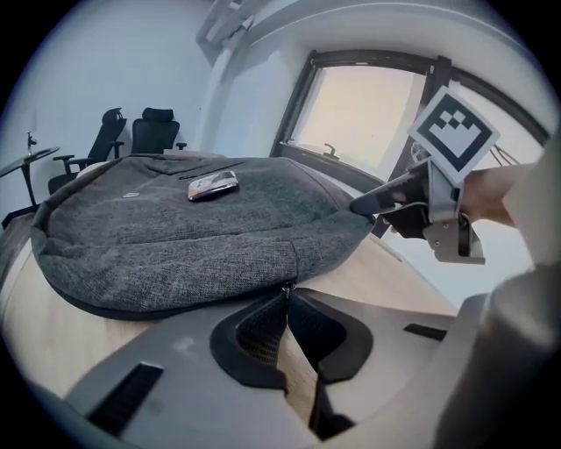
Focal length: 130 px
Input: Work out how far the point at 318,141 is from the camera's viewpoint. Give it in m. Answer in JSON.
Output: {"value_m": 0.81}
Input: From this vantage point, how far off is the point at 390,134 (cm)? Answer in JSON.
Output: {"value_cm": 51}
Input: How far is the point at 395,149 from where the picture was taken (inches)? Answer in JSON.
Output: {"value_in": 20}
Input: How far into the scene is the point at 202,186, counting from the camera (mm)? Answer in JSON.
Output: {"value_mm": 158}
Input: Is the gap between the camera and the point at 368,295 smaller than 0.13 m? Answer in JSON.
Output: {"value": false}
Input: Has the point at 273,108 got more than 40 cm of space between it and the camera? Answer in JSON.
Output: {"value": true}
